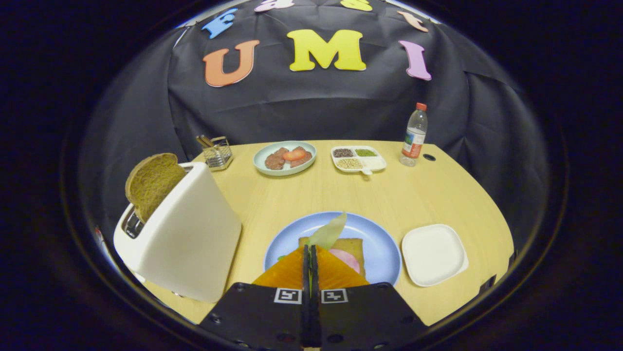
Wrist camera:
Judging by depth only, is the blue plate located at 379,243 nearer to the viewer than the bottle located at 414,135? Format: JSON
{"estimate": true}
Judging by depth only, is the pale green dish located at 284,158 nearer to the viewer than the bread located at 355,246? Format: JSON
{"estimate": false}
Judging by depth only, is the spot at pixel 347,247 nearer to the viewer than the table located at 311,195? Format: JSON
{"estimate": true}
Judging by depth only, is the spot at pixel 278,98 nearer to the viewer than the white tray located at 433,253? Format: JSON
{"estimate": false}
Judging by depth only, is the spot at pixel 348,207 nearer to the viewer than the spot at pixel 339,138? Format: JSON
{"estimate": true}
Judging by depth only, is the spot at pixel 302,198 nearer to the viewer than the spot at pixel 446,155? Format: JSON
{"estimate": true}
